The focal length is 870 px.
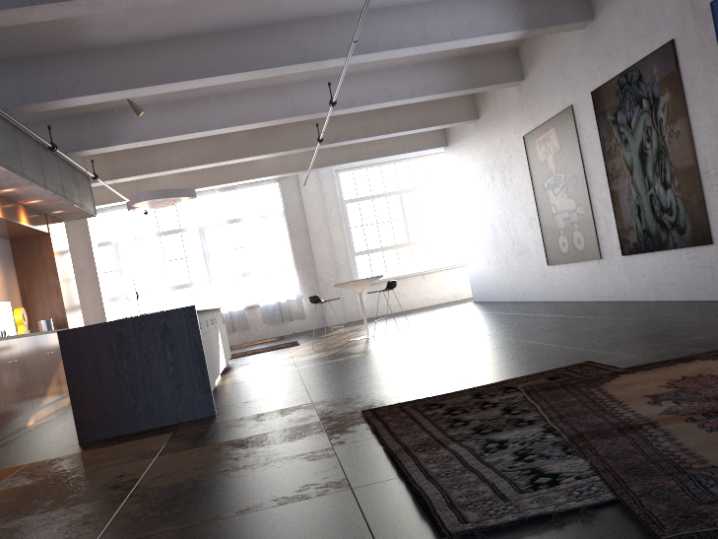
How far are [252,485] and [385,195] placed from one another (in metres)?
17.9

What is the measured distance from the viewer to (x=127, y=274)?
20929mm

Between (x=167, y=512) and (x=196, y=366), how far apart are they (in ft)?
11.6

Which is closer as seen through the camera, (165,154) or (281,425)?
(281,425)

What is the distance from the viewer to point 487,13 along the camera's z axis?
33.8 feet

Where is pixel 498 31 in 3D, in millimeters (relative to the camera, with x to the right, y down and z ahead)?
(1661, -2833, 10326)

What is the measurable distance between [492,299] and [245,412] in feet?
36.1

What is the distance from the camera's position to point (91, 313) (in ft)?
59.2

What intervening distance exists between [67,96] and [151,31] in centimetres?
118

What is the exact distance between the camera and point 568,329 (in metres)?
8.82

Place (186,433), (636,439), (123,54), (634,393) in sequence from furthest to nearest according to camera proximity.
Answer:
(123,54), (186,433), (634,393), (636,439)

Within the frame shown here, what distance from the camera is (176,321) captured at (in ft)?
24.7

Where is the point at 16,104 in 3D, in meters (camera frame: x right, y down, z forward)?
(-3.71, -1.78, 9.73)

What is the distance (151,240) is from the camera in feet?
68.9

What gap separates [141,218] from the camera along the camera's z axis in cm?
2100

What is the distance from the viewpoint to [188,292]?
69.6 feet

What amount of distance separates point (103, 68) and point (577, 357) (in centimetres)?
625

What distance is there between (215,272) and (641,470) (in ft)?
61.3

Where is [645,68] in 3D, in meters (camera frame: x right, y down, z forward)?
(3.12, -2.19, 9.37)

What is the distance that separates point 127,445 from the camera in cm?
669

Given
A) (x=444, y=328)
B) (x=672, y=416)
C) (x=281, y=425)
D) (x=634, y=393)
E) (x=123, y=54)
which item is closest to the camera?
(x=672, y=416)

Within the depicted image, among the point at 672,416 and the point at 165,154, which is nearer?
the point at 672,416

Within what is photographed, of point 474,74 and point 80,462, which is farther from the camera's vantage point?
point 474,74
